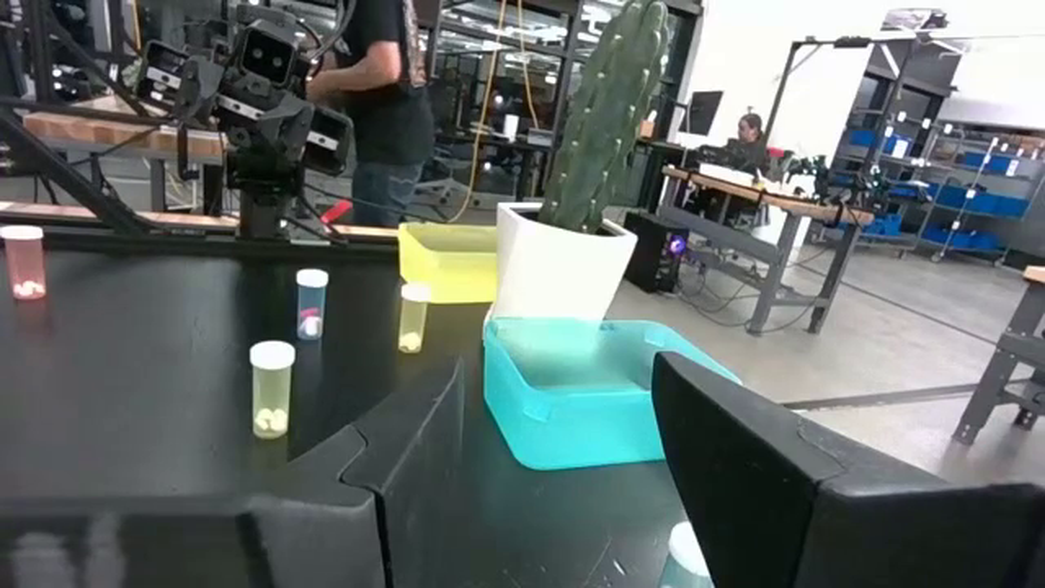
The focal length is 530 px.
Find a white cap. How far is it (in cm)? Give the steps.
Position in the image: (270, 351)
Edges: (250, 356), (294, 356)
Size in the image = 294 − 250 = 44 px
Actual size ≈ 2.6 cm
Depth = focal length × actual size ÷ size in the image = 530 × 2.6 ÷ 44 = 31.3 cm
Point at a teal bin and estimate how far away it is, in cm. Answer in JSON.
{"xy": [567, 376], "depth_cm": 48.2}
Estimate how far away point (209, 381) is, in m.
0.40
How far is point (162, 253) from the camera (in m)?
0.61
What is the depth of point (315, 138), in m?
0.53
